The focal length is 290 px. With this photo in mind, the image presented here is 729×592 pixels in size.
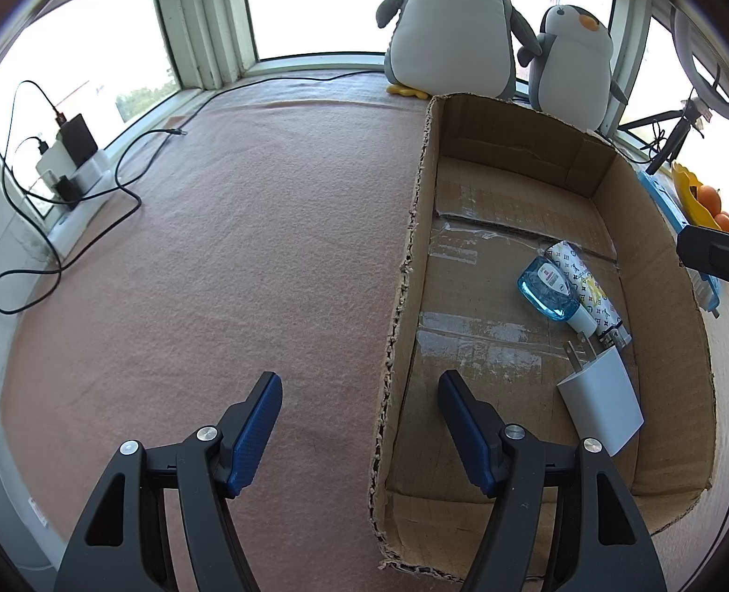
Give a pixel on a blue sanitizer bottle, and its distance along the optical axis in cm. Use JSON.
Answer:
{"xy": [547, 288], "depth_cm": 13.2}

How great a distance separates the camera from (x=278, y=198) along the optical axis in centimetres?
19.8

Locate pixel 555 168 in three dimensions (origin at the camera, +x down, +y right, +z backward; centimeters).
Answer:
(-11.0, 16.5, -19.0)

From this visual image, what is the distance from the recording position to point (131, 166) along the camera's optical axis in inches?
10.32

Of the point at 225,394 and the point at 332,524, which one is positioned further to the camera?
the point at 225,394

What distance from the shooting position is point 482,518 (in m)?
0.089

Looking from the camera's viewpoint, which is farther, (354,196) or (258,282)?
(354,196)

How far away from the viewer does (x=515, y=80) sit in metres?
0.265

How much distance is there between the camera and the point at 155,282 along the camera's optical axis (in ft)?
0.533

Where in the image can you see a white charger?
(602, 406)

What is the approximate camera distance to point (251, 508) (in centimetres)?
9.8

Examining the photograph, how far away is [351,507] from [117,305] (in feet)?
0.662

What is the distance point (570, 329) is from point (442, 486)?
110 millimetres

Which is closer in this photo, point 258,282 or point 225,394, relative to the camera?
point 225,394

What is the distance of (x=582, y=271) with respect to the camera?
5.60 inches

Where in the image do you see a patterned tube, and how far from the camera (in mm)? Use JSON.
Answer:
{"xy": [587, 288], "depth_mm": 136}

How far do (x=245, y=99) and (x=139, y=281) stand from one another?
0.330 meters

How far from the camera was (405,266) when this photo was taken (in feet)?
0.286

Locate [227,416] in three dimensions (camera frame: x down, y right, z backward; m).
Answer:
(0.040, -0.045, -0.082)

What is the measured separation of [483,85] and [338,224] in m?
0.292
